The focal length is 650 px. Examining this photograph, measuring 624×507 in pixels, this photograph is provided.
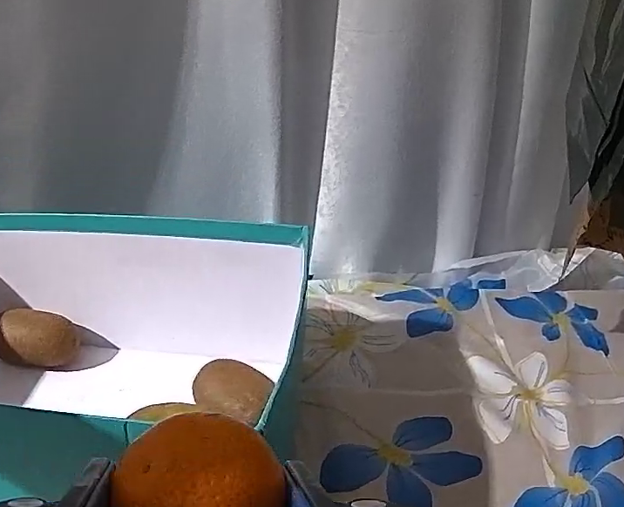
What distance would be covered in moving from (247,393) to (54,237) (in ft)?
0.60

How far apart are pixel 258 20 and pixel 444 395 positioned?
310 millimetres

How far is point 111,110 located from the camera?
19.50 inches

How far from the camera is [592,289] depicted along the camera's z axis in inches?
23.56

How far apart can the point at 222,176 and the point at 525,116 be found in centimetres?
27.3

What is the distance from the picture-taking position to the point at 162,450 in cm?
11.6

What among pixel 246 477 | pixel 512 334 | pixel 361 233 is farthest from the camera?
pixel 361 233

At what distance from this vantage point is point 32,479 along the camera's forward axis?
258mm

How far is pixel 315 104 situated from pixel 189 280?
0.19 meters

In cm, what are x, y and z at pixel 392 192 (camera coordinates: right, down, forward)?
(7.1, -5.4, 56.4)

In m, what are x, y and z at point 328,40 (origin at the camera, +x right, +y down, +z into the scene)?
(0.017, -0.172, 0.507)

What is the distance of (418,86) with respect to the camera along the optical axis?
1.711ft

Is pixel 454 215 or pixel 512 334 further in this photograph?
pixel 454 215

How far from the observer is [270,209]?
56.1 centimetres

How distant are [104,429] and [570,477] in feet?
0.93

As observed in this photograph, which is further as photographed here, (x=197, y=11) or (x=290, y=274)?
(x=197, y=11)

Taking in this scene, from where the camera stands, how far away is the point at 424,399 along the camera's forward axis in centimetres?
43.6

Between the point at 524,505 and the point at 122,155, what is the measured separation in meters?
0.40

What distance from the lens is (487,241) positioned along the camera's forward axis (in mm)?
610

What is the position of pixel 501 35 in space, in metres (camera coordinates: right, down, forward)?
(0.164, -0.184, 0.513)

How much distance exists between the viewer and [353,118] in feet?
1.75

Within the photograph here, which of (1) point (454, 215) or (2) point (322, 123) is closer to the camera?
(2) point (322, 123)

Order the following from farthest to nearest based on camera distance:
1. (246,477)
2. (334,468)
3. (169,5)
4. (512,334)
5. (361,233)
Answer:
(361,233) > (512,334) > (169,5) > (334,468) > (246,477)
